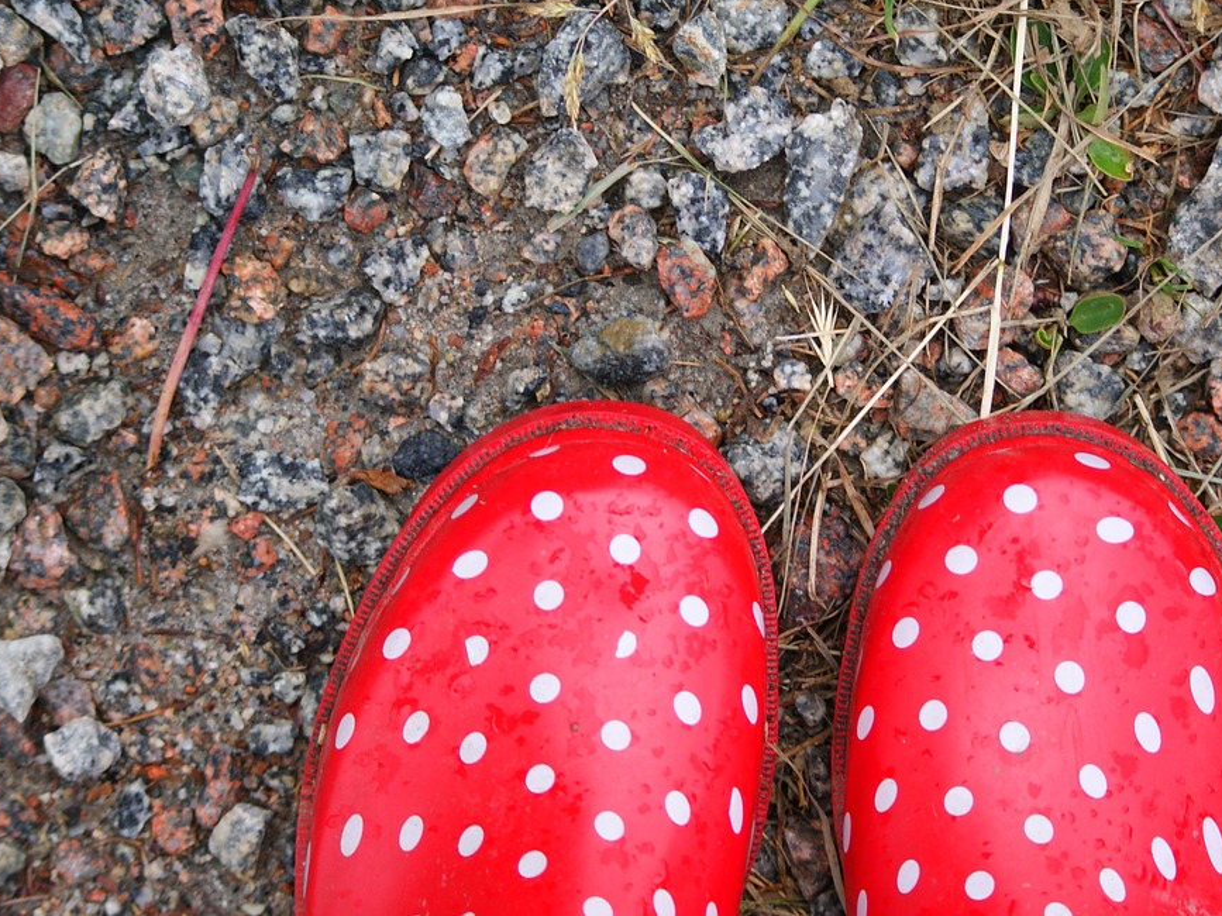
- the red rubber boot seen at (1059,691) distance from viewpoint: 32.6 cm.
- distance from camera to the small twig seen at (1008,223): 34.3 cm.
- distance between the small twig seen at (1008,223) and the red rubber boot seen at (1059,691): 10.8 cm.
